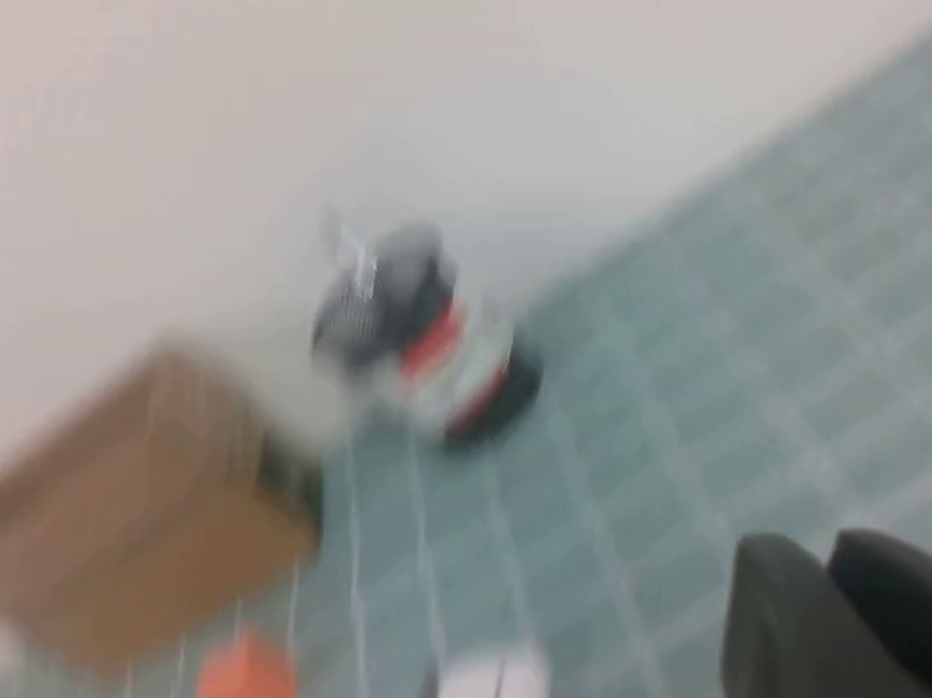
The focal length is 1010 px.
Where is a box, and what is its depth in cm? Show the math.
Location: (164, 505)
Opposite edges: (8, 623), (267, 428)
Apparent size = √((267 − 8)² + (623 − 428)²) = 324 px
Real size ≈ 19.1 cm
Distance from the camera = focal length × real size ÷ apparent size = 1010 × 19.1 ÷ 324 = 59.5 cm
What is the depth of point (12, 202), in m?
0.581
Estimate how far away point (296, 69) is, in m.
0.545
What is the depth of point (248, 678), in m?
0.500
